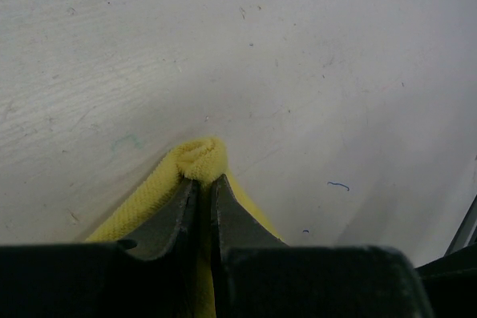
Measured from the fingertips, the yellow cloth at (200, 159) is 1.1 centimeters away.
